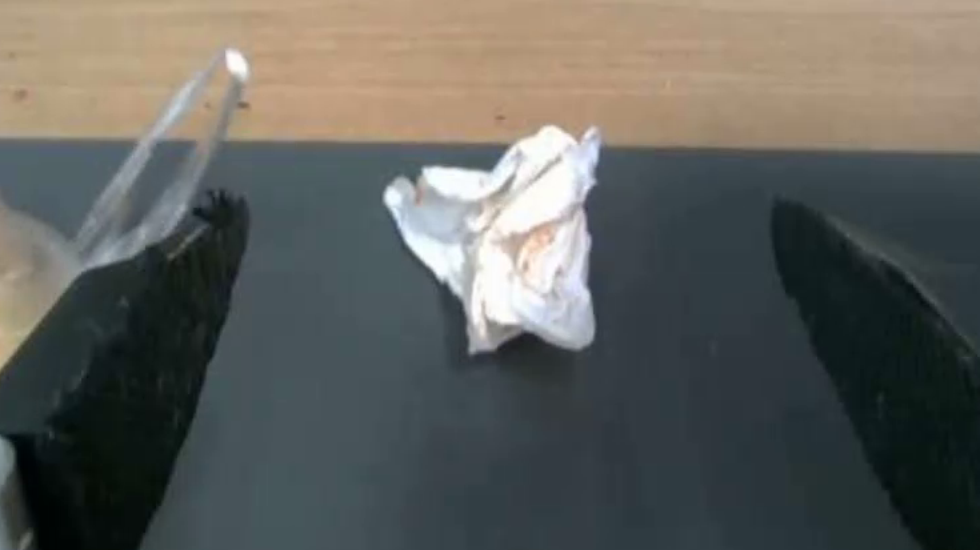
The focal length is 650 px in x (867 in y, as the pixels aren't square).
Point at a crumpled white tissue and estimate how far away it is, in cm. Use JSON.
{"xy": [512, 240], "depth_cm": 18.7}
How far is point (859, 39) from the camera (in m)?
0.301
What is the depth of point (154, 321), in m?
0.092
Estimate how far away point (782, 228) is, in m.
0.120
